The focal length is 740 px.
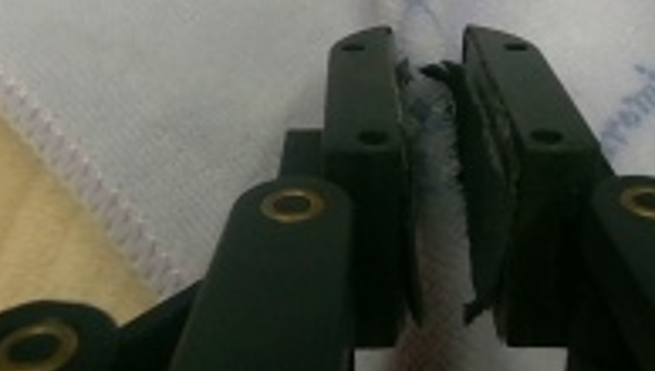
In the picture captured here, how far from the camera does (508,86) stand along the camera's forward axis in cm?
8.8

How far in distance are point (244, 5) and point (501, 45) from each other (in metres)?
0.04

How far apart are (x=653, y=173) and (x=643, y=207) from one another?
28 mm

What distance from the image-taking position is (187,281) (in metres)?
0.09

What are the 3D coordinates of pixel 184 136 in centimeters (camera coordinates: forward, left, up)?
(10.0, 1.9, 0.7)

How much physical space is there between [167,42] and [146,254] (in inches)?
1.19

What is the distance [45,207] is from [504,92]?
68 millimetres

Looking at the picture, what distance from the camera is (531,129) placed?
0.08 metres

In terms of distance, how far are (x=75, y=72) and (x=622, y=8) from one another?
0.267 ft

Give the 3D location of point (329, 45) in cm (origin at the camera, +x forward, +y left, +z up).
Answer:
(10.6, 0.0, 2.0)

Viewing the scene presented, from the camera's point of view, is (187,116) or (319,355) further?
(187,116)

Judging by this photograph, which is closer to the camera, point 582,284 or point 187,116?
point 582,284

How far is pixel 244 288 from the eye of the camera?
0.07m

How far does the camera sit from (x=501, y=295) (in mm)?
84

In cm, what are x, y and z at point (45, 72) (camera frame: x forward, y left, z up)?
(10.2, 3.8, 1.6)

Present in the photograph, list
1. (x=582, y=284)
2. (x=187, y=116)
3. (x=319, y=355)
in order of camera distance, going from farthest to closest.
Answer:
(x=187, y=116), (x=582, y=284), (x=319, y=355)

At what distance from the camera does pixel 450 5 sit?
0.358 ft

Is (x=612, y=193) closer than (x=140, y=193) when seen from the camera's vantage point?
Yes

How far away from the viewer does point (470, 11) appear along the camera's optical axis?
109mm

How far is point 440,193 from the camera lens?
0.10m

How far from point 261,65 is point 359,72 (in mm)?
17

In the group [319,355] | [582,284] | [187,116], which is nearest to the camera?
[319,355]

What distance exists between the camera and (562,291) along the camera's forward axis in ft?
0.27
